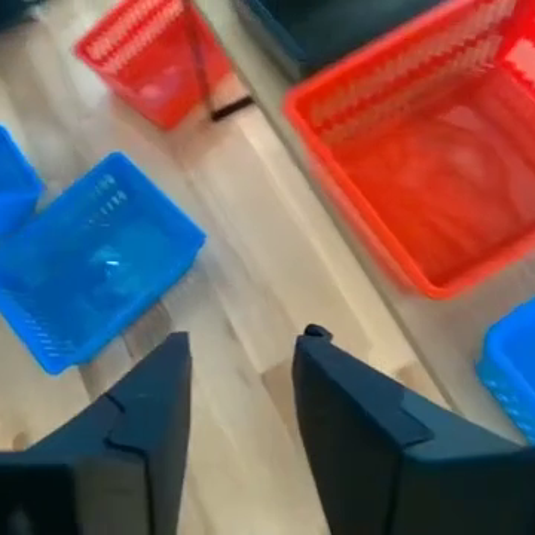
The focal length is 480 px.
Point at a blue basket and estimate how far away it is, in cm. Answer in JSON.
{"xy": [76, 275], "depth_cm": 41.9}
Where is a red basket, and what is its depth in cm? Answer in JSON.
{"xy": [479, 127], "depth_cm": 26.1}
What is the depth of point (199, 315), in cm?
39.8
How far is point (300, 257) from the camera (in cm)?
40.1
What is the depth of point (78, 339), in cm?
40.4
